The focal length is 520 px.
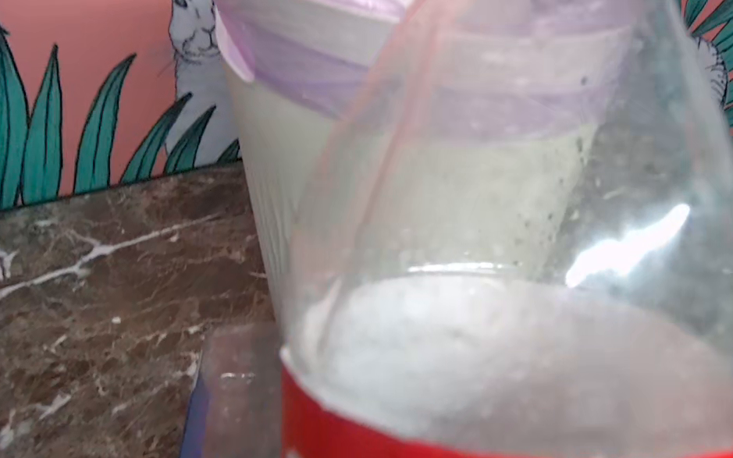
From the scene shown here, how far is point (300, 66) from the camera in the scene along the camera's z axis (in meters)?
0.251

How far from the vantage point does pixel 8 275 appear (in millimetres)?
531

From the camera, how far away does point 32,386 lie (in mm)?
452

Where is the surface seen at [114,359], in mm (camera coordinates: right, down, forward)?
(-185, 92, 468)

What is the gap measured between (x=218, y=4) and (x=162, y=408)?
0.283 metres

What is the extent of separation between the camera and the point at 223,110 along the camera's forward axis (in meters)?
0.664

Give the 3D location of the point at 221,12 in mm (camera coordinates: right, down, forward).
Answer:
(-68, -101, 280)

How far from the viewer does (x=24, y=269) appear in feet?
1.754

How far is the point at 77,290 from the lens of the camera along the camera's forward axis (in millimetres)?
517

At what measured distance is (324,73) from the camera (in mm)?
247

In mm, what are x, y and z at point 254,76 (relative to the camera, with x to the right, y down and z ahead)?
(-52, -72, 280)

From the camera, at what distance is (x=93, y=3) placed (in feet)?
1.806

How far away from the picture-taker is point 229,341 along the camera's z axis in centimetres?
47.2

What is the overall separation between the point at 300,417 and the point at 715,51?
2.932ft
